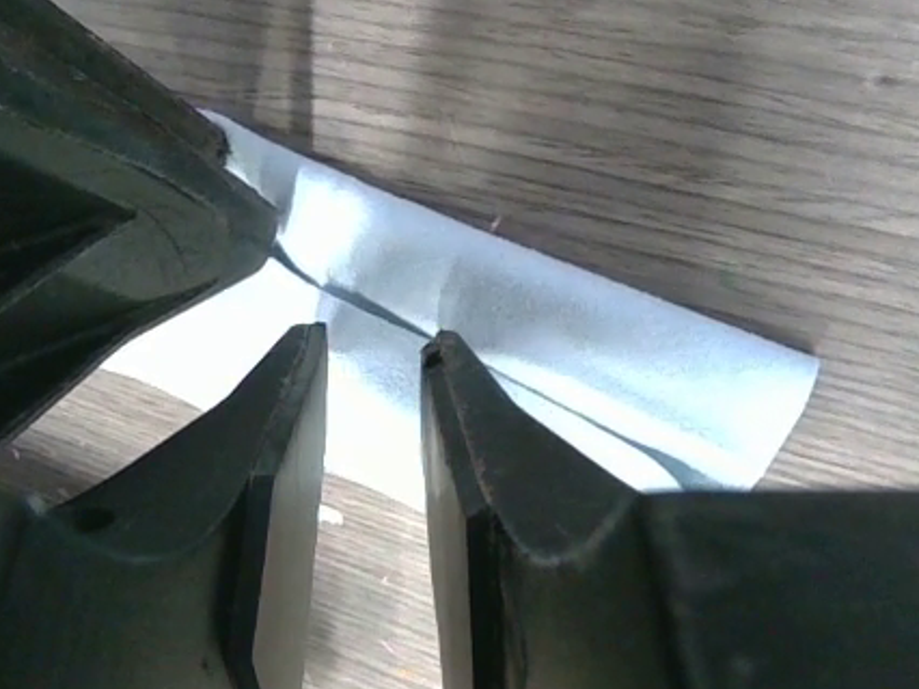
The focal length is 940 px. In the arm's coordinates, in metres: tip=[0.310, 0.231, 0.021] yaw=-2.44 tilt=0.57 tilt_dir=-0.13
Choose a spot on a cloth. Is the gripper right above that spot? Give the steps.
Cloth: pixel (661, 387)
Spot straight below the gripper: (387, 319)
Error right in the image ≈ 0.045 m
Error up in the image ≈ 0.000 m
Image right, in the arm's axes = (cos(yaw), sin(yaw)) = (cos(-2.44), sin(-2.44)) = (-0.764, -0.645)
Image up, in the arm's axes = (-sin(yaw), cos(yaw)) = (0.645, -0.764)
Move = error right × image right + error up × image up = 0.045 × (-0.764, -0.645) + 0.000 × (0.645, -0.764) = (-0.034, -0.029) m
Target = tip + move = (0.310, 0.231) + (-0.034, -0.029) = (0.276, 0.202) m
Distance to move = √((-0.034)² + (-0.029)²) = 0.045 m
Lined up (within 0.02 m)? 0.045 ≥ 0.02, so no
